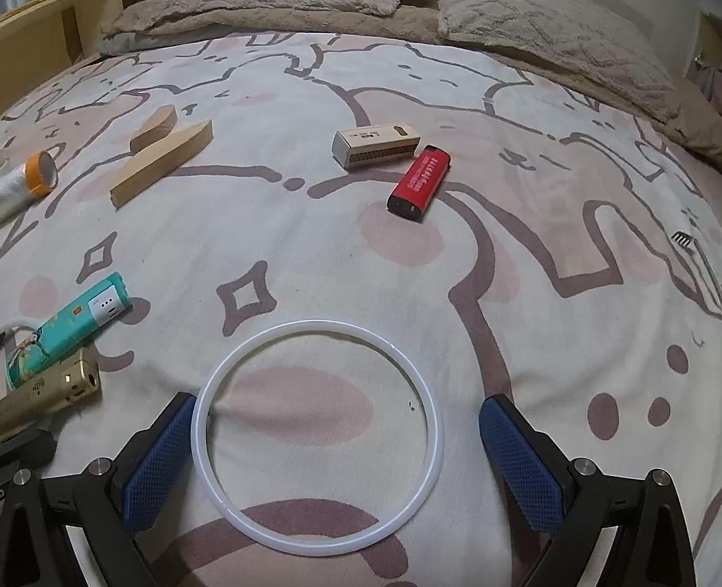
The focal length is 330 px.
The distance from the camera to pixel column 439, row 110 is 274 millimeters.
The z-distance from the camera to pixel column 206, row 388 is 99 millimeters.
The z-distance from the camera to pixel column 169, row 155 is 177 millimeters.
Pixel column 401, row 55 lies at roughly 401 millimeters from the camera.
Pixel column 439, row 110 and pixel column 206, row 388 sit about 302 millimeters from each other.
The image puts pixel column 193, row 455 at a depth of 84 millimeters.
